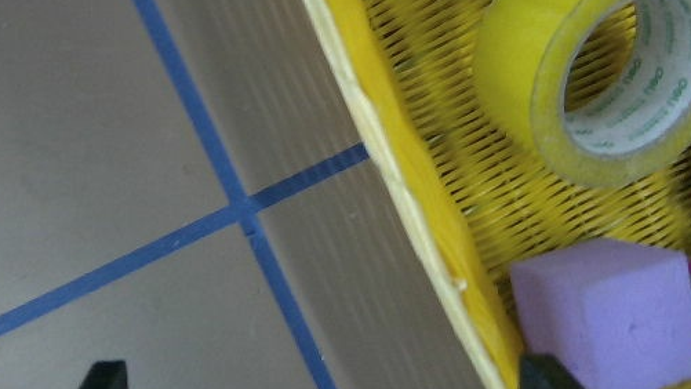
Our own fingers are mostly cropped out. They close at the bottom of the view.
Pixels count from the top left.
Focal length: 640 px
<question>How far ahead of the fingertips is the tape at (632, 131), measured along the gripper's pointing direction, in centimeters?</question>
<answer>15.9 cm</answer>
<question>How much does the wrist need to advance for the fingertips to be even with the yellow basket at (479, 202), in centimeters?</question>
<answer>18.8 cm</answer>
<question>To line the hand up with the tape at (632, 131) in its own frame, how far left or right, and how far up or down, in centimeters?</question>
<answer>right by 16.3 cm; up by 4.6 cm</answer>
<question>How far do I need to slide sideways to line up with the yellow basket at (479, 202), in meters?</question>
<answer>right by 0.098 m</answer>
